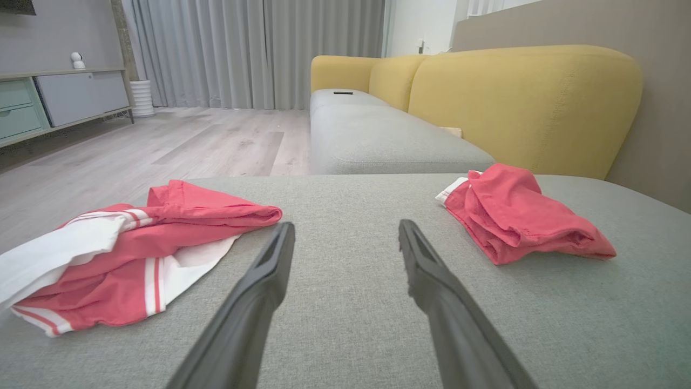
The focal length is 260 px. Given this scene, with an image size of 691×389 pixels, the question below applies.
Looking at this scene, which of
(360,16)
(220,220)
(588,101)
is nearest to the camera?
(220,220)

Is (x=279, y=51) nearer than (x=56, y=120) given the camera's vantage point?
No

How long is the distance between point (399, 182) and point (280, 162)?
1355 mm

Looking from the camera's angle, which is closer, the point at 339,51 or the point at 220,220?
the point at 220,220

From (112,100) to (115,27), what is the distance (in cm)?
101.6

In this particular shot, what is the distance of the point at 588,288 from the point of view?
274mm

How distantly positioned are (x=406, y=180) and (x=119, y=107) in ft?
9.816

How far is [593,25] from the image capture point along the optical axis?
85.1 centimetres

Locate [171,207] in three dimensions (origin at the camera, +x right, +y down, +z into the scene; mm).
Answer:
(-181, 1, 272)

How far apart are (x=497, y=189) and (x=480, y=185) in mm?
21

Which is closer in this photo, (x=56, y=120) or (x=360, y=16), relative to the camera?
(x=56, y=120)

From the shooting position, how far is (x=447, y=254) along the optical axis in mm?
306

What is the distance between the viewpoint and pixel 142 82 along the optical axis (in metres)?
2.736

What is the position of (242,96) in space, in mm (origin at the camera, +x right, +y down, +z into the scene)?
(-1429, -1520, 3628)

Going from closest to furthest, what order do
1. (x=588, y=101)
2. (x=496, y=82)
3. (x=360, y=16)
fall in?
1. (x=588, y=101)
2. (x=496, y=82)
3. (x=360, y=16)

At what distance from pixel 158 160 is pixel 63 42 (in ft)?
5.673

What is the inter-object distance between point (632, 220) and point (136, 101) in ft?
12.348

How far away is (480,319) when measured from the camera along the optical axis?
62 mm

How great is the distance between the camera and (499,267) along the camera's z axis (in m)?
0.292

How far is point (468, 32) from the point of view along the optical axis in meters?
1.611

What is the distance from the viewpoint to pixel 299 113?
3.510 metres

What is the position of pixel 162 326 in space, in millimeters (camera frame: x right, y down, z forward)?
(-156, 102, 218)

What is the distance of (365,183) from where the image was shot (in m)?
0.494
